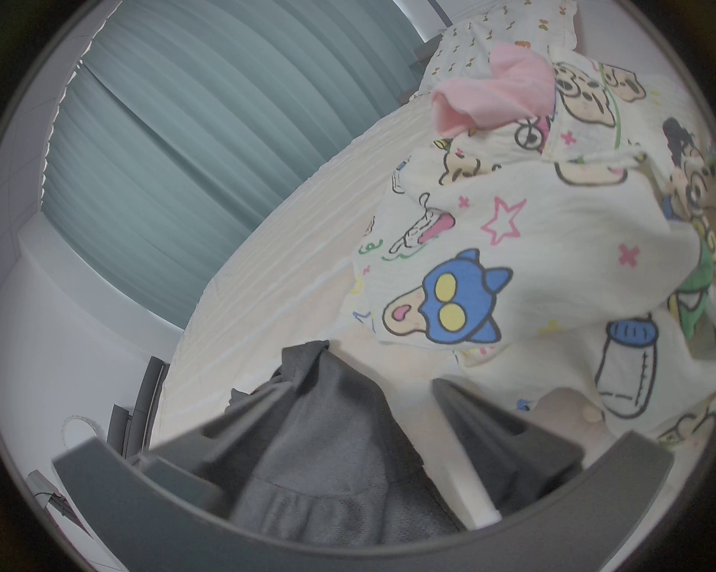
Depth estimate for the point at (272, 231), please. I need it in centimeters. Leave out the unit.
58.9

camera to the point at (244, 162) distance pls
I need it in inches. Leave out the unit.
37.6

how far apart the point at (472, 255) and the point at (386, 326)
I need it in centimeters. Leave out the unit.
5.2

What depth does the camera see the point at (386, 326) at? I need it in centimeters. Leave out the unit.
9.6

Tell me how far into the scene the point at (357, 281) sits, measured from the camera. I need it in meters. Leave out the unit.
0.166

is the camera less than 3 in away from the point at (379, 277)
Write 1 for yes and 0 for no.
0

